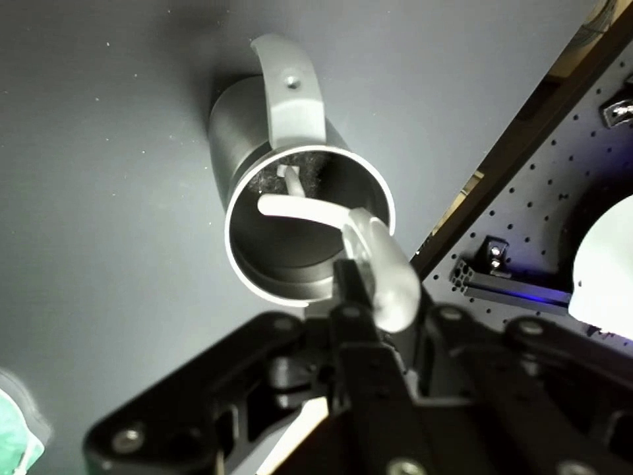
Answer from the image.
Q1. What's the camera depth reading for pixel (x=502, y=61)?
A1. It's 457 mm away.

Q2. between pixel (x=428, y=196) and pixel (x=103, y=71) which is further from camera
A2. I think pixel (x=428, y=196).

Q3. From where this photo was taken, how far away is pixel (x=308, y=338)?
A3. Its depth is about 124 mm.

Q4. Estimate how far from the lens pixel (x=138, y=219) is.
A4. 448 mm from the camera.

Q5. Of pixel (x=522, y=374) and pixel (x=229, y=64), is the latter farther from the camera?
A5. Yep.

